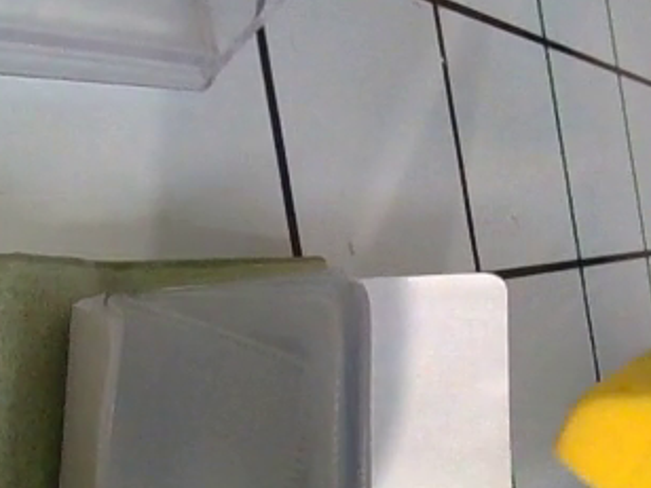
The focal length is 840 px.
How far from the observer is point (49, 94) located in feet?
0.550

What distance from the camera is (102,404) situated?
129mm

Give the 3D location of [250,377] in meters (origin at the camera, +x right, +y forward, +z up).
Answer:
(-0.010, 0.109, -0.018)

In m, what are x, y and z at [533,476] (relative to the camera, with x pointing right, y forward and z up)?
(0.078, 0.308, -0.087)

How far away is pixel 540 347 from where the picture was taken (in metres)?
0.330

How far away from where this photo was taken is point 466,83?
0.316 metres

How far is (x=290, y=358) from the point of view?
0.104m

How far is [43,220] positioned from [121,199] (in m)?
0.020

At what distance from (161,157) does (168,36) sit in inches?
1.10

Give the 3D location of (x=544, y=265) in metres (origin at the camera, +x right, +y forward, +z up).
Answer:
(0.090, 0.347, -0.009)

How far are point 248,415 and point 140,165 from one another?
0.293ft

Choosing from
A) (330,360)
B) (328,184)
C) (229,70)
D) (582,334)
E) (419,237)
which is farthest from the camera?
(582,334)

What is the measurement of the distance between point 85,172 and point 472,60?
0.632 ft

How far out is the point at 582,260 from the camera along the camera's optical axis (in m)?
0.383

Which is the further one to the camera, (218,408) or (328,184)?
(328,184)

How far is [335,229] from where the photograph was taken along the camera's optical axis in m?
0.236

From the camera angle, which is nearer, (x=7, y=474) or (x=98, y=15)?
(x=7, y=474)

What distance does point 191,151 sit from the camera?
7.71 inches

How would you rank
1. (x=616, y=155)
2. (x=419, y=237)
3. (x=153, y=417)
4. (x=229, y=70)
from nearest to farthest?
(x=153, y=417), (x=229, y=70), (x=419, y=237), (x=616, y=155)

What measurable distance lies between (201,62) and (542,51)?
0.226 m

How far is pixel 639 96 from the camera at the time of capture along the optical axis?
1.626ft

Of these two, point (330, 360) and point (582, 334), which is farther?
point (582, 334)

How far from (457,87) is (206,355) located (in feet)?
0.713
